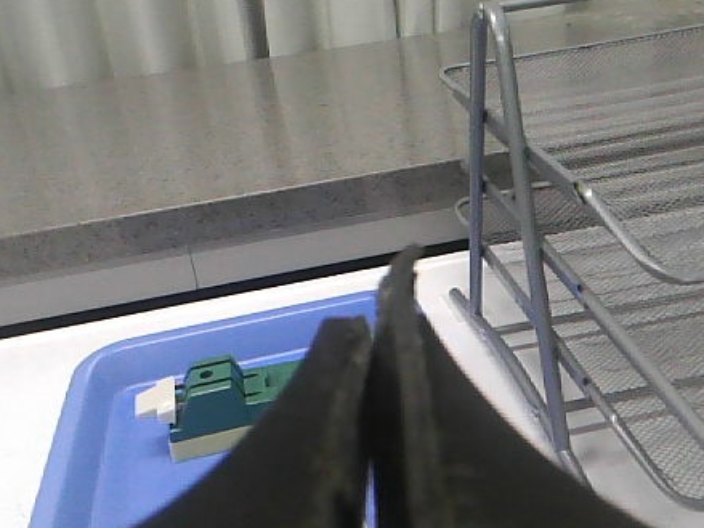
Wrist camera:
1. which one is more distant the rack at (531, 270) or the green block at (218, 400)
the green block
2. What depth does the camera see point (0, 60) at? No need to be exact.
1.20 m
3. How far is point (303, 305) from where the picture was taken? No need to be exact.
0.64 m
4. If you measured from the camera, would point (321, 316) or point (404, 148) be closer?
point (321, 316)
5. How far is the green block at (218, 400) to the rack at (531, 270)? No need to be exact.
0.22 m
6. Quick one: depth of point (462, 156)? No need to be exact.
0.72 m
7. If you stretched a string from point (404, 148) straight to point (89, 347), how long would it be? No need to be exact.
0.33 m
